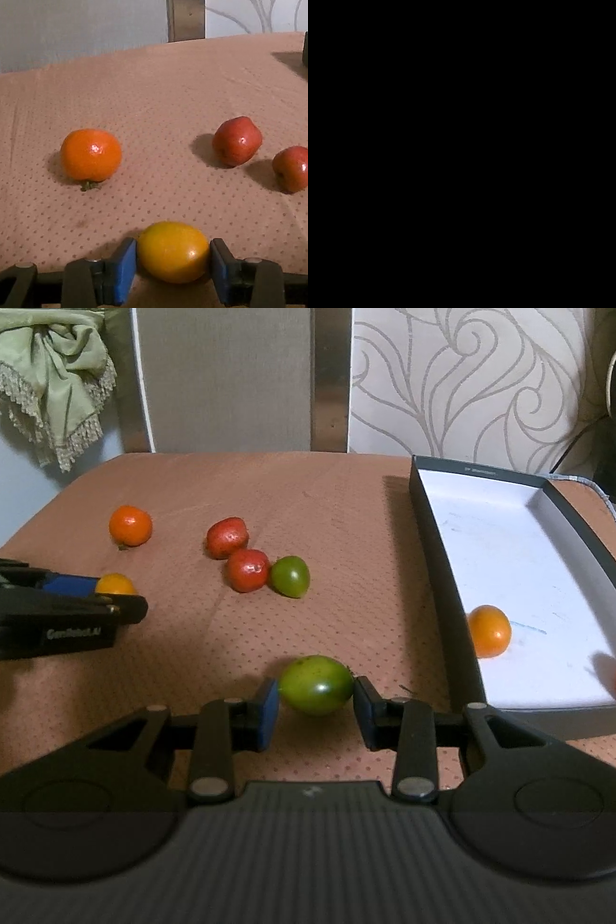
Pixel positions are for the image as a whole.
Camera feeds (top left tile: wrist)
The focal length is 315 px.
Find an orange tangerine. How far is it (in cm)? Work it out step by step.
Pixel: (91, 155)
Opposite edges: (60, 158), (122, 153)
Apparent size = √((122 - 60)² + (158 - 153)²) = 62 px
Physical size ≈ 4.2 cm
Depth = focal length × physical size / apparent size = 315 × 4.2 / 62 = 21.3 cm
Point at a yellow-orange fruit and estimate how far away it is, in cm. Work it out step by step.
Pixel: (174, 251)
Opposite edges: (169, 283), (175, 222)
Apparent size = √((175 - 169)² + (283 - 222)²) = 61 px
Physical size ≈ 2.9 cm
Depth = focal length × physical size / apparent size = 315 × 2.9 / 61 = 15.0 cm
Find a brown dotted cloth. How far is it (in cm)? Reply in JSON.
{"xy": [7, 144], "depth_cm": 25.8}
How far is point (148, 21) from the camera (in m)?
0.437
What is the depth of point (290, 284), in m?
0.095
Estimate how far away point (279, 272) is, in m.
0.098
